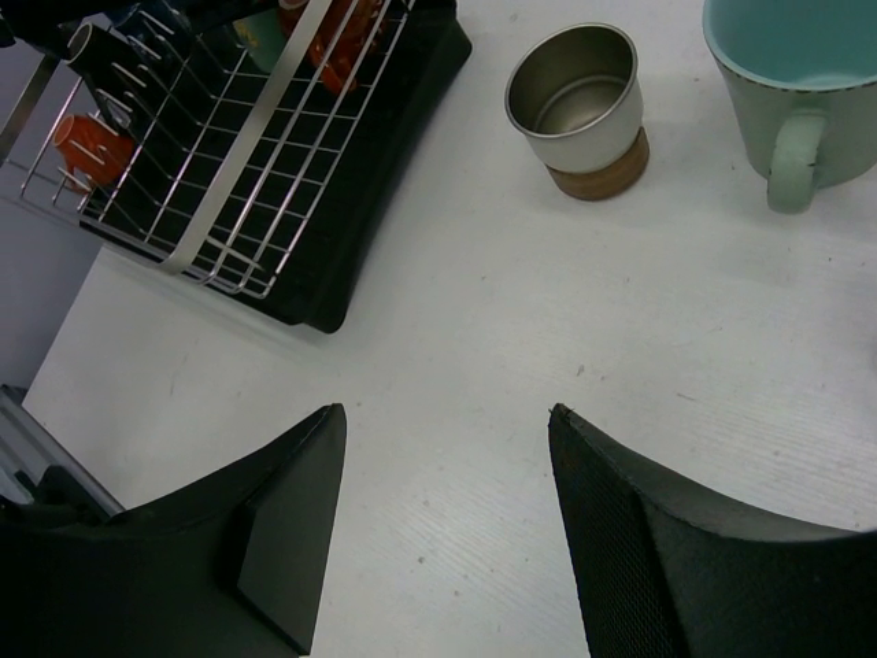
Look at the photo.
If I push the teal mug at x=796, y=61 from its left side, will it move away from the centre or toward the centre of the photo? away from the centre
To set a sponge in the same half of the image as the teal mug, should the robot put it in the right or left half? right
